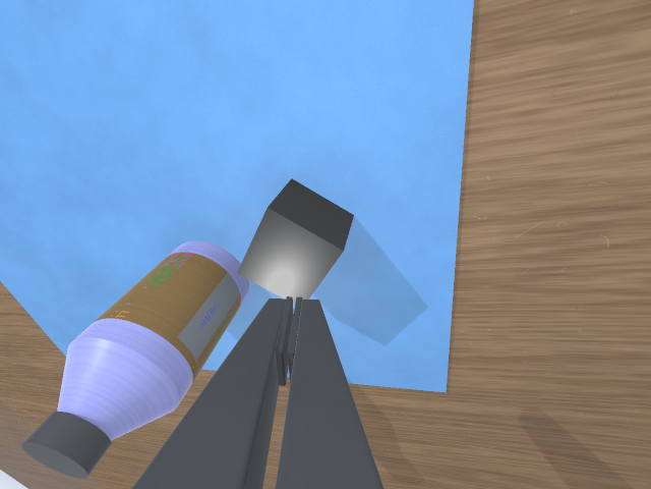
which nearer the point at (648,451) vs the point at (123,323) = The point at (123,323).
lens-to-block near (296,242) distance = 157 mm.
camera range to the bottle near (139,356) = 149 mm.
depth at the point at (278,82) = 156 mm.
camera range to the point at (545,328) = 204 mm.
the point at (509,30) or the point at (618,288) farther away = The point at (618,288).
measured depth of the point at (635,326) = 190 mm.
